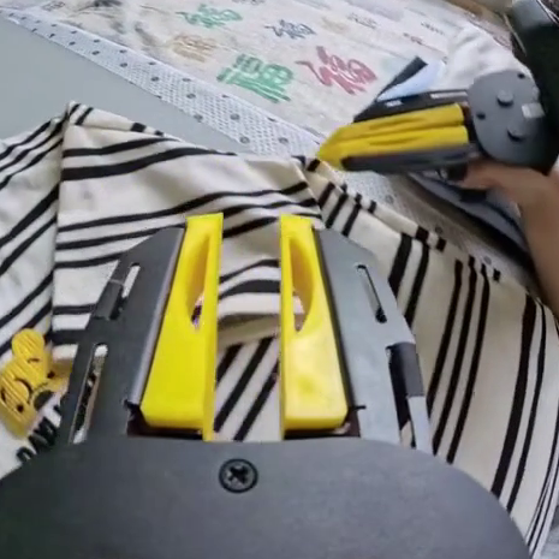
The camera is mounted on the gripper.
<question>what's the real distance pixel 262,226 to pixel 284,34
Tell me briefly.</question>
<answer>The real-world distance between pixel 262,226 and pixel 284,34 is approximately 564 mm.</answer>
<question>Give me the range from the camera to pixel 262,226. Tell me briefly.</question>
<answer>Pixel 262,226 has a depth from the camera of 357 mm.</answer>
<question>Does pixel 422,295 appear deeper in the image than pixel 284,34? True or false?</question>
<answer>False.</answer>
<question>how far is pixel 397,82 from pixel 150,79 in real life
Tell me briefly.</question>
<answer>Pixel 397,82 lies at a distance from pixel 150,79 of about 462 mm.</answer>
